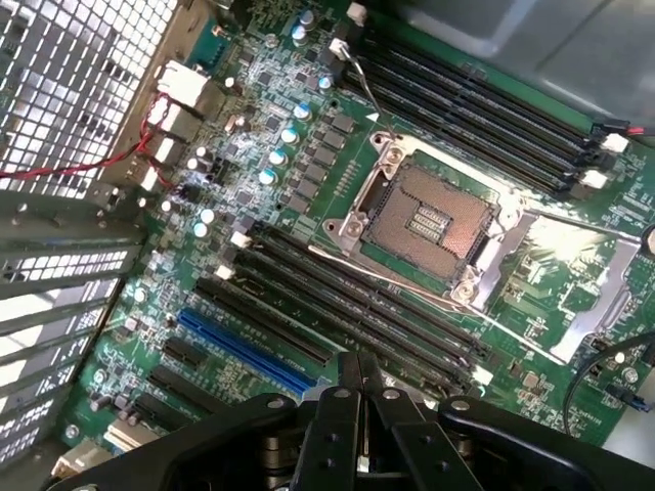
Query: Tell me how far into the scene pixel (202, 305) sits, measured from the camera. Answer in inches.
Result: Its depth is about 9.6in.
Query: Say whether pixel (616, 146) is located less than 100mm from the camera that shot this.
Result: no
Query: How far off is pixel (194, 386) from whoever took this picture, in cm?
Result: Estimated at 24.5cm.
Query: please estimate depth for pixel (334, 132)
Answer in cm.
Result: It's about 22.4cm away.
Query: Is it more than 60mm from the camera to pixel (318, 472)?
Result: yes
